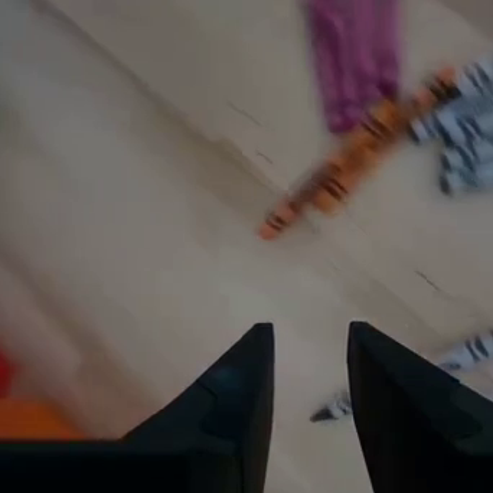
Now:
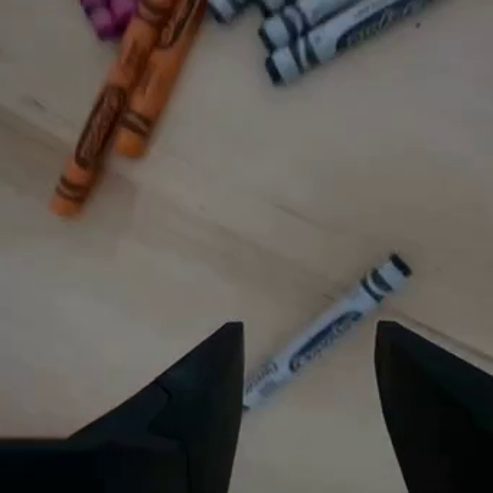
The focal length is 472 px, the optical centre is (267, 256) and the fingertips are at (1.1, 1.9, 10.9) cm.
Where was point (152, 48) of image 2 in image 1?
[366, 147]
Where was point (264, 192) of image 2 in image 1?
[412, 262]
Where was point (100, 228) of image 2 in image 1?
[288, 257]
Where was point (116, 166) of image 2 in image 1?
[309, 214]
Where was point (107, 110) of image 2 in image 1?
[321, 177]
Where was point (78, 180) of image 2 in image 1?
[285, 218]
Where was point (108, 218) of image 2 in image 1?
[295, 251]
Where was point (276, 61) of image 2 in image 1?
[448, 178]
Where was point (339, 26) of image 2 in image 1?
out of view
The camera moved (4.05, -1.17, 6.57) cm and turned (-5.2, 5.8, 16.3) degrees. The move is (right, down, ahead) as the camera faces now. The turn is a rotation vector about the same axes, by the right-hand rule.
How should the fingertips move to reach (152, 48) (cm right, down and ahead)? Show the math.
Match in image 1: (366, 147)
Lens distortion: small
Corrected for the turn = (366, 147) rotated by (5.2, -5.8, -16.3) degrees = (279, 86)
Disparity in x = 279 - 152 = 127 px
Pixels from centre = 279 - 267 = 12 px
Depth = (focal length * move right - pixels from centre * move ahead) / disparity = (472 * 4.05 - 12 * 6.57) / 127 = (1911.6 - 78.84) / 127 = 1832.76 / 127 = 14.4 cm
Right of the camera = (x - centre x) * depth / focal length = (152 - 267) * 14.4 / 472 = -3.5 cm
Down from the camera = (y - centre y) * depth / focal length = (48 - 256) * 14.4 / 472 = -6.3 cm
Offset = (right, down, depth) - fingertips = (-3.5, -6.3, 14.4) - (1.1, 1.9, 10.9) = (-4.6, -8.2, 3.5) cm
Would closing now pinch that exact spot? no
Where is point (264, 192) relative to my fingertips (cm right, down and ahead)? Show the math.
Match in image 1: (412, 262)
Lens distortion: small
Corrected for the turn = (412, 262) rotated by (5.2, -5.8, -16.3) degrees = (352, 186)
Disparity in x = 352 - 264 = 88 px
Pixels from centre = 352 - 267 = 85 px
Depth = (focal length * move right - pixels from centre * move ahead) / disparity = (472 * 4.05 - 85 * 6.57) / 88 = (1911.6 - 558.45) / 88 = 1353.15 / 88 = 15.4 cm
Right of the camera = (x - centre x) * depth / focal length = (264 - 267) * 15.4 / 472 = -0.1 cm
Down from the camera = (y - centre y) * depth / focal length = (192 - 256) * 15.4 / 472 = -2.1 cm
Offset = (right, down, depth) - fingertips = (-0.1, -2.1, 15.4) - (1.1, 1.9, 10.9) = (-1.2, -4.0, 4.5) cm
Would closing now pinch that exact spot? no
